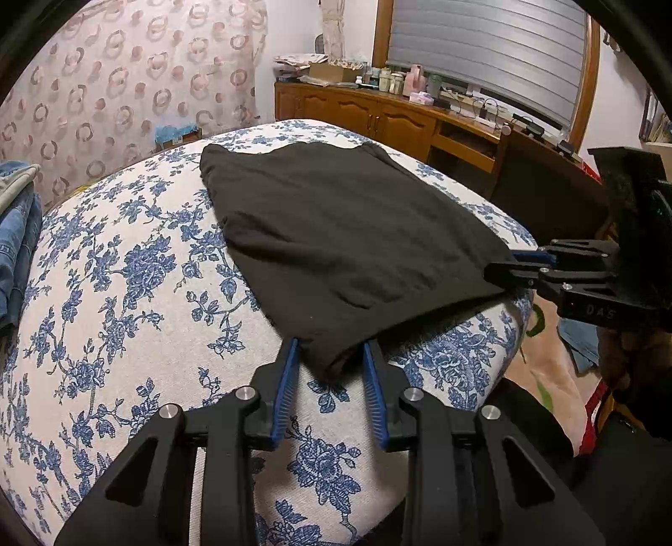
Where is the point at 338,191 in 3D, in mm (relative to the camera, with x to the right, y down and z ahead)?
(2, -66, 206)

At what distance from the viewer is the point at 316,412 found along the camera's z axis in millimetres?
106

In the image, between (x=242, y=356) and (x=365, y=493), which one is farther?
(x=242, y=356)

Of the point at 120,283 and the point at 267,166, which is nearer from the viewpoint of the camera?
the point at 120,283

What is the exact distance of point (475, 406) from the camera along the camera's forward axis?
113 mm

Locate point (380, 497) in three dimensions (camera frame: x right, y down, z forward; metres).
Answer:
(0.020, 0.094, 0.078)

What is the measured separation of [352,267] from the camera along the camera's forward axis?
0.147 meters

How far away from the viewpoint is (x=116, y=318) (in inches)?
4.76

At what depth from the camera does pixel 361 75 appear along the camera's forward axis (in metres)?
1.429

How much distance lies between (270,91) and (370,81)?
0.847m

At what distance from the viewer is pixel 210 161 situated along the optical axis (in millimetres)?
236

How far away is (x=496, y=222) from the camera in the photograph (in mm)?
249

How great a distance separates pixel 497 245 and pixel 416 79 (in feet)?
5.183

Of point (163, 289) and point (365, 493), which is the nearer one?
point (365, 493)

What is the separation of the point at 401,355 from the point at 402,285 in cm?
3.9

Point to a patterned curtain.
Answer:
(126, 84)

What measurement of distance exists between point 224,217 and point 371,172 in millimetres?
148

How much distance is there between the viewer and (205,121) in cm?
153.0
